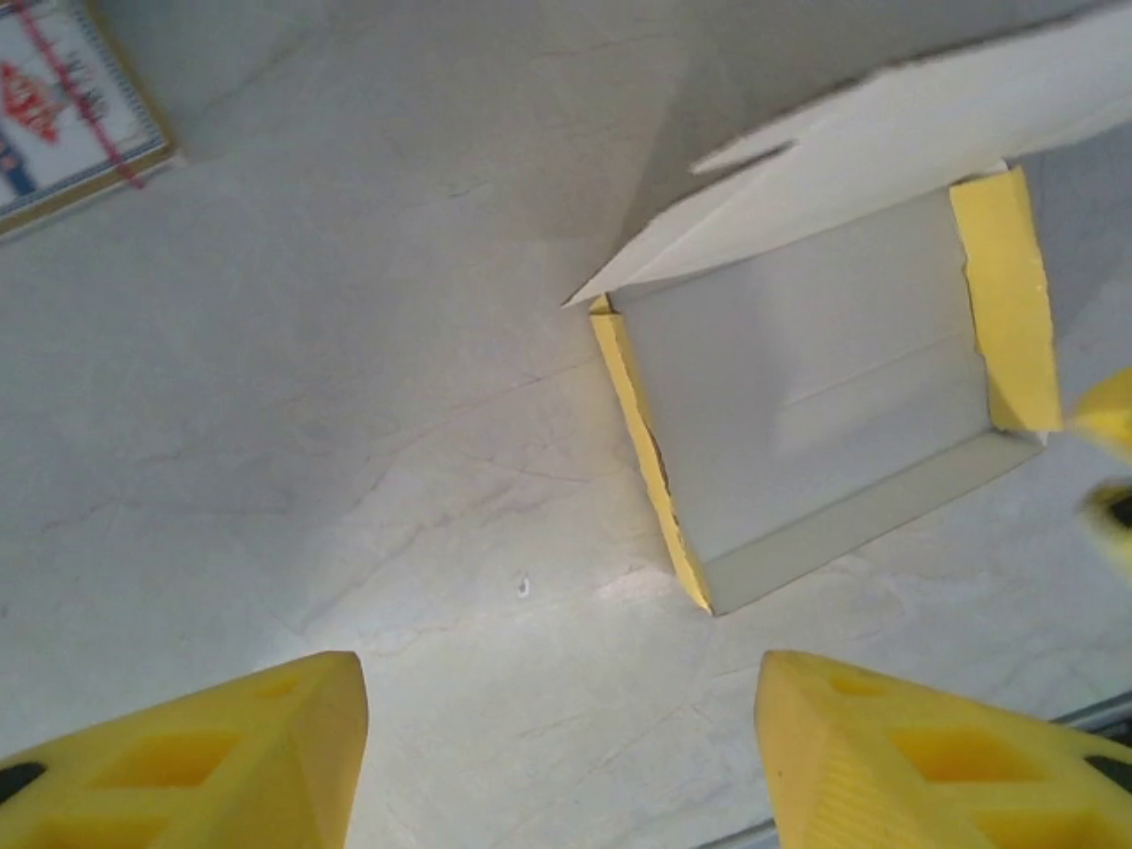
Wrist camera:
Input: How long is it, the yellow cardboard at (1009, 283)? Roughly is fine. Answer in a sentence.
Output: Measured end to end, the yellow cardboard at (1009, 283) is approximately 5 inches.
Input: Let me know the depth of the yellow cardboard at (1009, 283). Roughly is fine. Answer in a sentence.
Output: The camera sees the yellow cardboard at (1009, 283) at a depth of 13 inches.
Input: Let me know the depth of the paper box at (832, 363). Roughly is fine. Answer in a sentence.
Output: The camera depth at the paper box at (832, 363) is 13 inches.
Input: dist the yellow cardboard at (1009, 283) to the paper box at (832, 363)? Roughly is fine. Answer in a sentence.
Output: The distance of the yellow cardboard at (1009, 283) from the paper box at (832, 363) is about 4 inches.
